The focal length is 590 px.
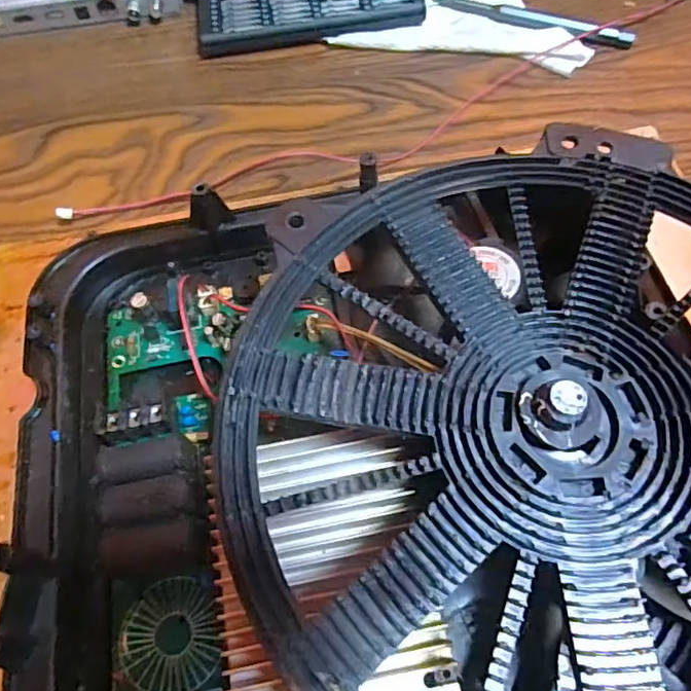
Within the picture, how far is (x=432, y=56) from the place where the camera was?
1.301 ft

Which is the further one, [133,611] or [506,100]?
[506,100]

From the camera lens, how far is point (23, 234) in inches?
13.36

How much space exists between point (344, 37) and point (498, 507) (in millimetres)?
344

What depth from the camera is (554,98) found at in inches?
14.73

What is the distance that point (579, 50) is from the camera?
38.5cm

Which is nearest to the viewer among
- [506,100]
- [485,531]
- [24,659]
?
[485,531]

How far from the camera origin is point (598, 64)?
1.263 feet

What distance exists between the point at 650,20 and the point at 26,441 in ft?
1.521

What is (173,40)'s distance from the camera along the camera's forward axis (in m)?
0.422

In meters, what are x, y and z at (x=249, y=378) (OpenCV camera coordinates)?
(-0.034, 0.012, 0.206)

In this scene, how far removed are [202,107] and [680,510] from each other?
0.357 m

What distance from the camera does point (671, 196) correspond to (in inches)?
9.25

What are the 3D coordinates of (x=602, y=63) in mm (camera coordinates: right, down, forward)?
(169, -186, 385)

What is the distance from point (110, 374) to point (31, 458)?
51 mm

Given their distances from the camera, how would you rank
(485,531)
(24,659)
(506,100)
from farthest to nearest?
(506,100) → (24,659) → (485,531)

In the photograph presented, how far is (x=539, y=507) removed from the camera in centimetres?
18.9

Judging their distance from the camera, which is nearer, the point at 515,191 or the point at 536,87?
the point at 515,191

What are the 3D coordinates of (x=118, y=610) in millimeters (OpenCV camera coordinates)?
(-92, 107, 237)

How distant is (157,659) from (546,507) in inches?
6.27

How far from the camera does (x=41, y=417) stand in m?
0.263

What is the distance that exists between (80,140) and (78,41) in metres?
0.117

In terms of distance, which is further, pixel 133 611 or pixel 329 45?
pixel 329 45
